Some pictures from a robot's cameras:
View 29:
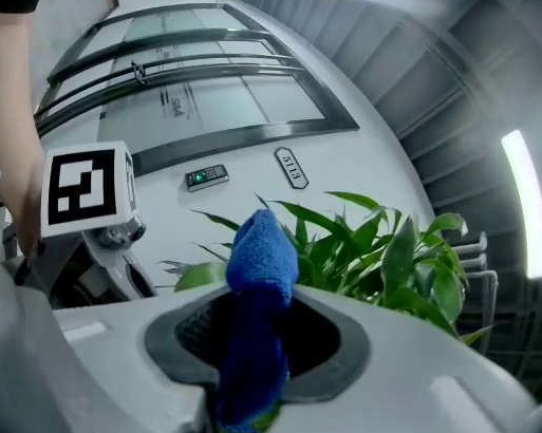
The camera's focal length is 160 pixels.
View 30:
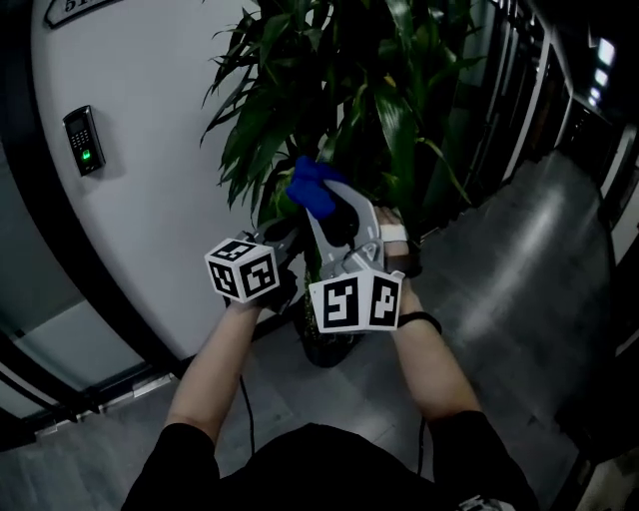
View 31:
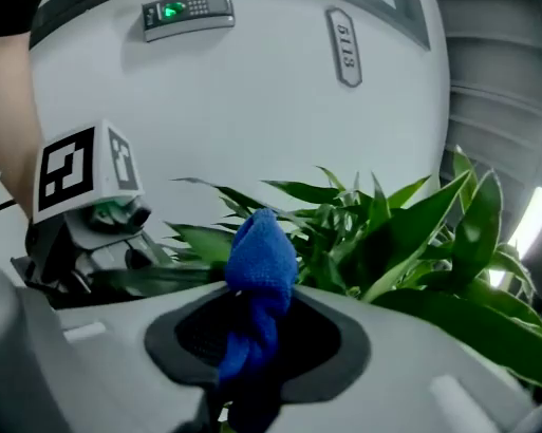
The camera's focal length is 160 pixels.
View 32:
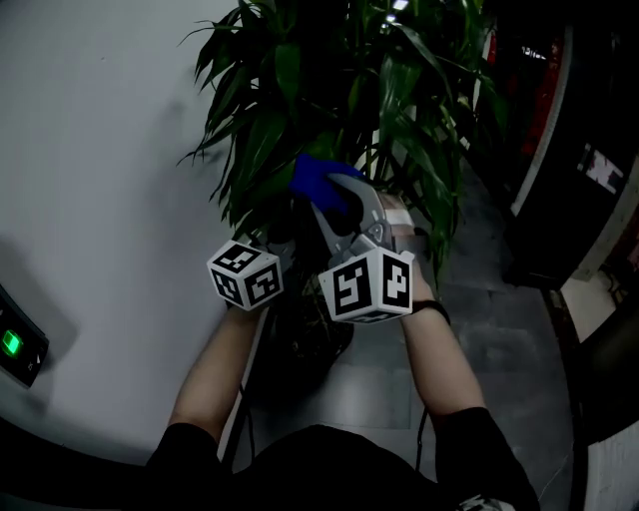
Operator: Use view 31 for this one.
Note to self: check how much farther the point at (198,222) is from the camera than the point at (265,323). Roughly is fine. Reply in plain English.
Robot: 0.31 meters behind.
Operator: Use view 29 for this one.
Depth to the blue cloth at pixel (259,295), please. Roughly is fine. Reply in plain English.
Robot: Maybe 0.07 meters.
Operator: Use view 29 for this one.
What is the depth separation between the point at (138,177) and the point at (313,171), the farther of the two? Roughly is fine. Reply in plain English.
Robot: Around 0.29 meters deeper.
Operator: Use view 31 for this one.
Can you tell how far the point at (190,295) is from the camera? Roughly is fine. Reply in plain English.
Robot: Around 0.08 meters.
